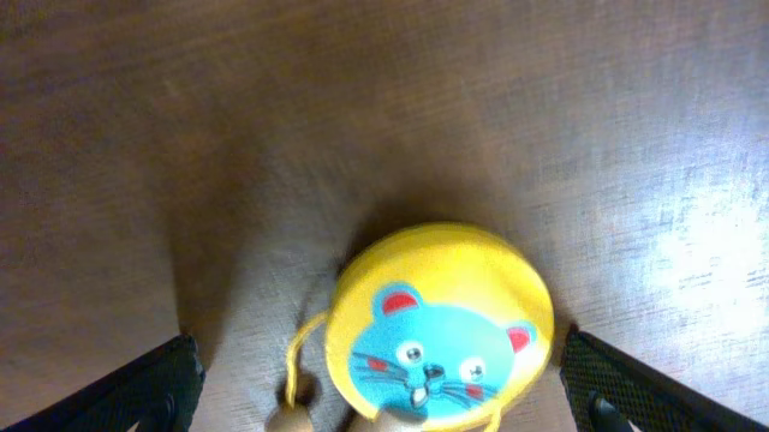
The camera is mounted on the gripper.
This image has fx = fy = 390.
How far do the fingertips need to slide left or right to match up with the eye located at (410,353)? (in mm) Looks like 6 millimetres to the right.
